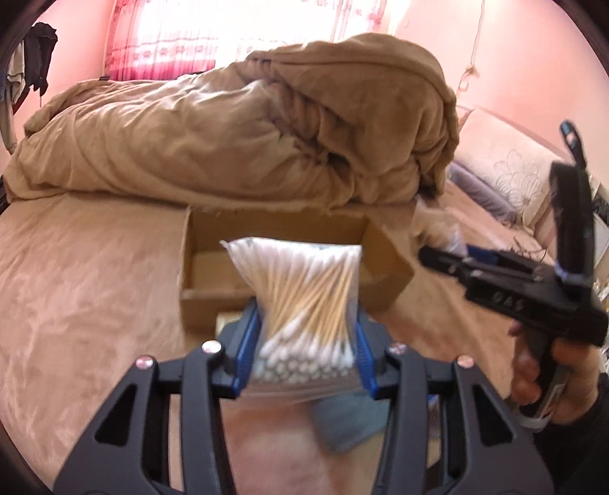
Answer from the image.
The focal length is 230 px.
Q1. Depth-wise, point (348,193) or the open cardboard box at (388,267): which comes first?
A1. The open cardboard box at (388,267)

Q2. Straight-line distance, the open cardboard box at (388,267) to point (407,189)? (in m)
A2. 0.340 meters

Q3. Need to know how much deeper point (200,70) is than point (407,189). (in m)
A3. 1.207 meters

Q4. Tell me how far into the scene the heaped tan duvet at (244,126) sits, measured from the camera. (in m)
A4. 0.324 meters

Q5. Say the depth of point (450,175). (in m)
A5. 1.019 meters

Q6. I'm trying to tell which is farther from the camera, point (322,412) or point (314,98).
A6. Point (314,98)

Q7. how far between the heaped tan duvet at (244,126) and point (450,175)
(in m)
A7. 1.127 meters

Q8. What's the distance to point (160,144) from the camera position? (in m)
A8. 0.308 meters

